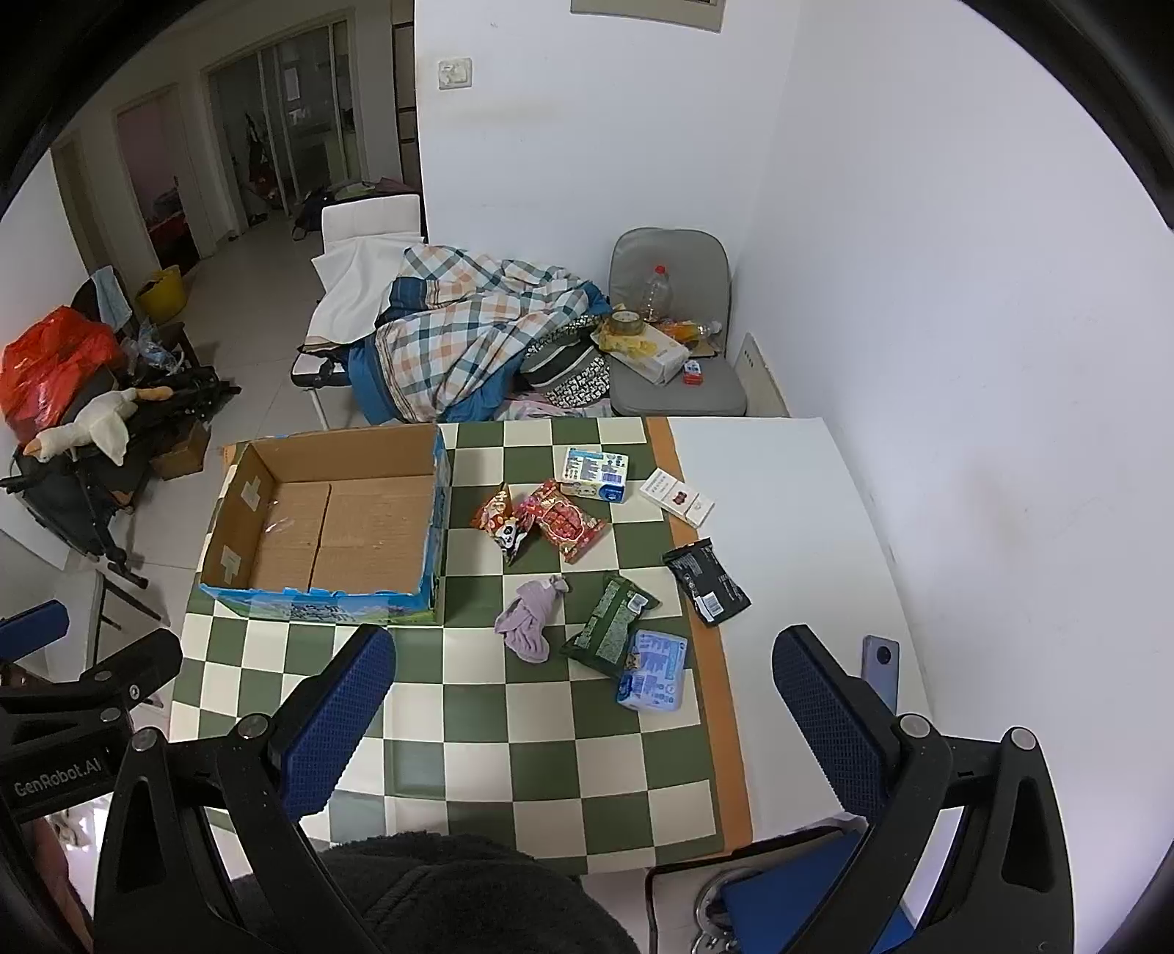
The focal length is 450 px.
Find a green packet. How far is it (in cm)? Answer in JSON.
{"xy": [613, 622], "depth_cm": 52.4}
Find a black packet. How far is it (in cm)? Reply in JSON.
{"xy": [709, 580], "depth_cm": 58.8}
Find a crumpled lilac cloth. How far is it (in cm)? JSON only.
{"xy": [530, 619], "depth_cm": 51.8}
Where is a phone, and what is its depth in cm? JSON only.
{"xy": [882, 671], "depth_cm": 52.4}
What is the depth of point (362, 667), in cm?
9.5
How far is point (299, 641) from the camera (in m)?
0.51
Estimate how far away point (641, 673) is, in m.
0.49
